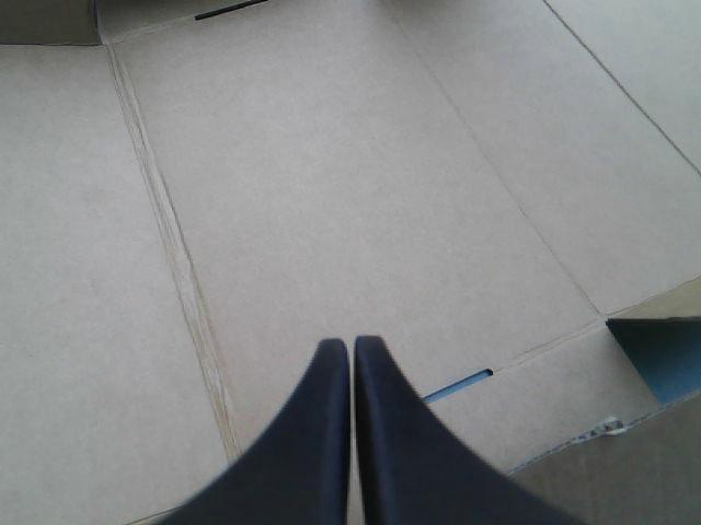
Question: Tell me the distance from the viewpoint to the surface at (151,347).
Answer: 25.5 centimeters

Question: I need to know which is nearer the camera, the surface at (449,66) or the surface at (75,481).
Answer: the surface at (75,481)

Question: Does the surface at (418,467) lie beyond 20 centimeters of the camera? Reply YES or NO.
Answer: NO

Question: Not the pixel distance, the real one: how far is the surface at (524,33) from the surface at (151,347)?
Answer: 29.2 centimeters

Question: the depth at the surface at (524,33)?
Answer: 35.2 centimeters

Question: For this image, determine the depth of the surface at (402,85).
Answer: 33.1 centimeters

